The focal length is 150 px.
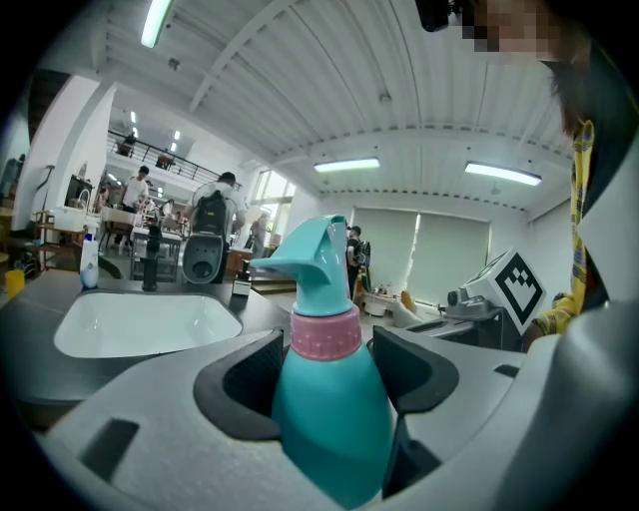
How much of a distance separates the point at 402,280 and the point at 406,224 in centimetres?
140.9

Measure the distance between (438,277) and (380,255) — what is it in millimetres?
1498

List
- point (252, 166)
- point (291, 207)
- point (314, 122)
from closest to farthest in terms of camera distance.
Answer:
1. point (314, 122)
2. point (291, 207)
3. point (252, 166)

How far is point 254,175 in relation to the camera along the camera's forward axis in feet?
21.895

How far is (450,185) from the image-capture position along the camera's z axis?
232.9 centimetres

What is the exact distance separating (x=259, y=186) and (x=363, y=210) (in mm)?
5050

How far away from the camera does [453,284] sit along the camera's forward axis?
276.3cm

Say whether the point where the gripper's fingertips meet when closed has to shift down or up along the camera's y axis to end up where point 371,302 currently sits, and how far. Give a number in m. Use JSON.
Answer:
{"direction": "down", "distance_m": 1.005}

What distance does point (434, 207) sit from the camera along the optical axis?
9.785ft

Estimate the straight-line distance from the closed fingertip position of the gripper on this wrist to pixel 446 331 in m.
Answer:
0.108

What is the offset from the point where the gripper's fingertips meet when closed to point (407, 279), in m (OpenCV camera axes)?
(2.034, 0.553, 3.203)

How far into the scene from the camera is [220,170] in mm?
5968

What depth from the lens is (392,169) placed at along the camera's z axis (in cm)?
256.0

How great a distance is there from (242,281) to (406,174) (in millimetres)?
3321

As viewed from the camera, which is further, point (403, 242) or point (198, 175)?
point (198, 175)

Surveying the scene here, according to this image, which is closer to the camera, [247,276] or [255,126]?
[247,276]

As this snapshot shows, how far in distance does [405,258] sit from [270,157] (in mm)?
3865

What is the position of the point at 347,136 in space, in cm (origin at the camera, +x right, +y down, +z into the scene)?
(39.9, -186.9, 200.2)

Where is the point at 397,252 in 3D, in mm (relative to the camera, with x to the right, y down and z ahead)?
(1854, -66, 3493)

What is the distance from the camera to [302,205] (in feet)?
15.319

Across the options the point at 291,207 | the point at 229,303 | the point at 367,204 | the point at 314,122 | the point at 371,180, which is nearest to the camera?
the point at 229,303

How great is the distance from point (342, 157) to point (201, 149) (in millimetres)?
6989

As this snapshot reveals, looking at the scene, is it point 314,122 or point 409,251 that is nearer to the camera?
point 314,122

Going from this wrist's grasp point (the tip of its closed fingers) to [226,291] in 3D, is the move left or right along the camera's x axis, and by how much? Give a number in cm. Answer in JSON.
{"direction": "left", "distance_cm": 40.2}

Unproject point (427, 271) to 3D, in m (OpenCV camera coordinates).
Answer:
(2.456, 0.405, 3.101)

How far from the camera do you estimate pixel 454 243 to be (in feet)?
9.296

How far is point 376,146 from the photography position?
6.800ft
